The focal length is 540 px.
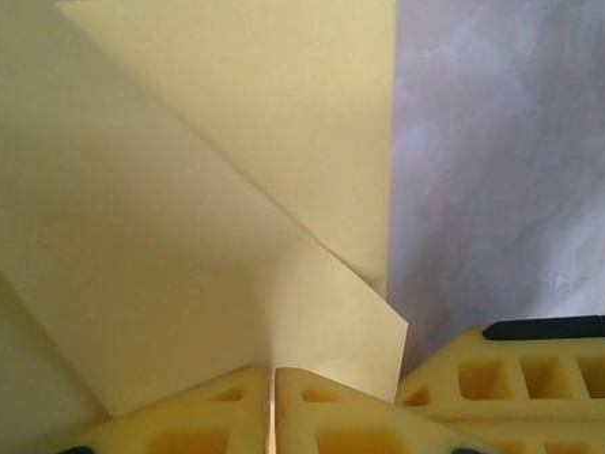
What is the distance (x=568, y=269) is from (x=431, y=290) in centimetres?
9.7

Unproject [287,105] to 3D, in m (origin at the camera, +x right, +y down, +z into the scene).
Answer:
(-0.002, -0.019, 0.081)

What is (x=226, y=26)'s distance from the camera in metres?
0.069

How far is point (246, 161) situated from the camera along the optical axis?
79mm

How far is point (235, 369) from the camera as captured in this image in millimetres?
89

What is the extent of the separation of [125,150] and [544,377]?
0.339ft

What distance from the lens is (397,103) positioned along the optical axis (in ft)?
0.335

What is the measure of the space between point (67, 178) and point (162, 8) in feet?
0.077

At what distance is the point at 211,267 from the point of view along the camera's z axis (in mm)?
79

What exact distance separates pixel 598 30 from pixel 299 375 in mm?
144

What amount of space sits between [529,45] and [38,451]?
13.5 centimetres

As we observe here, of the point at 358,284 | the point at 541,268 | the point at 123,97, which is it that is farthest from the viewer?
the point at 541,268

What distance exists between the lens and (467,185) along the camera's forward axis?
130 millimetres

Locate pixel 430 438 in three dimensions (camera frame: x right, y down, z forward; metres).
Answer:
(0.016, 0.027, 0.070)

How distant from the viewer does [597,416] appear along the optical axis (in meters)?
0.107

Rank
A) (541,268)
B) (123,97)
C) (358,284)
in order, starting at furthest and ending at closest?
1. (541,268)
2. (358,284)
3. (123,97)

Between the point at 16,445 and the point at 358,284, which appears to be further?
the point at 358,284

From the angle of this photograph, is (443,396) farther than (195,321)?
Yes

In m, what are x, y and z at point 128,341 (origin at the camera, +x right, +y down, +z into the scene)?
(-0.024, 0.016, 0.072)

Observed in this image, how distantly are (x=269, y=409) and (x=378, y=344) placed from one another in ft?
0.141

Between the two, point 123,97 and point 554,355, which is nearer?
point 123,97

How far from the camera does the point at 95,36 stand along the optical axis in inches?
2.27

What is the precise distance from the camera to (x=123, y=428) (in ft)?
0.227
